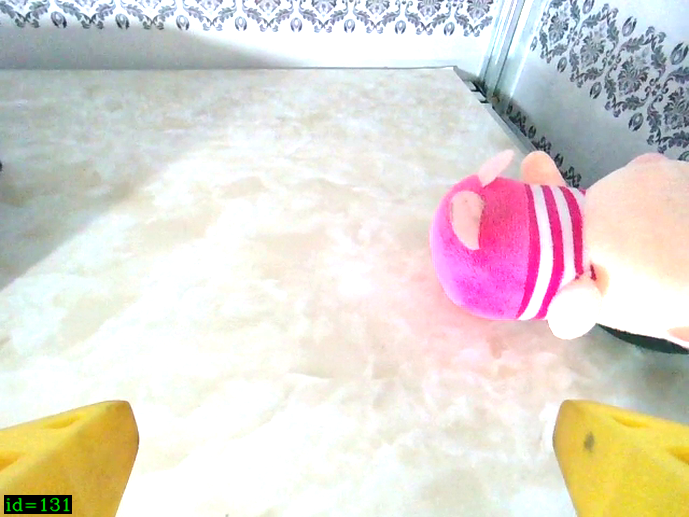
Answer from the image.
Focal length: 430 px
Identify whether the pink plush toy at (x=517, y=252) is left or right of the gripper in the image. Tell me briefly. The pink plush toy at (x=517, y=252)? right.
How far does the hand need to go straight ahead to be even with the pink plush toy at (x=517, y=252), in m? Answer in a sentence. I'd say 0.122 m.
